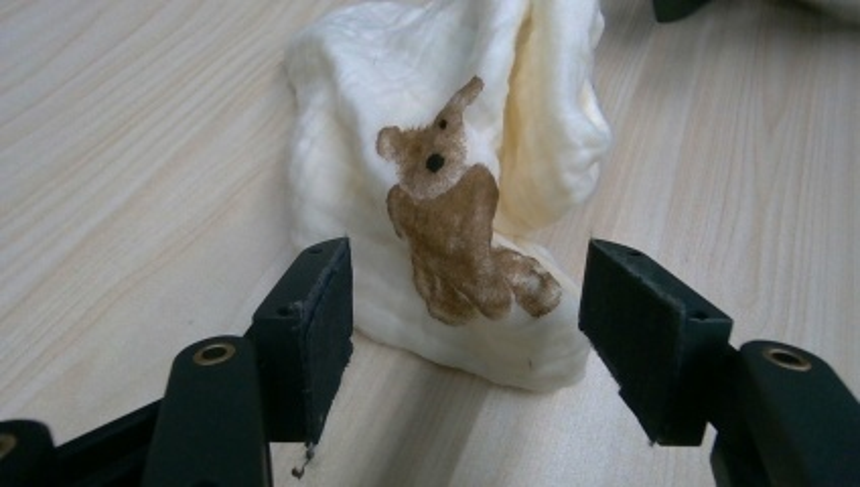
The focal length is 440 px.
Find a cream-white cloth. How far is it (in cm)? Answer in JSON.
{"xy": [384, 59], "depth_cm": 16.3}
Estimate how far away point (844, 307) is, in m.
0.17
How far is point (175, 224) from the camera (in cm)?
15.3
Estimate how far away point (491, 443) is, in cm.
12.9
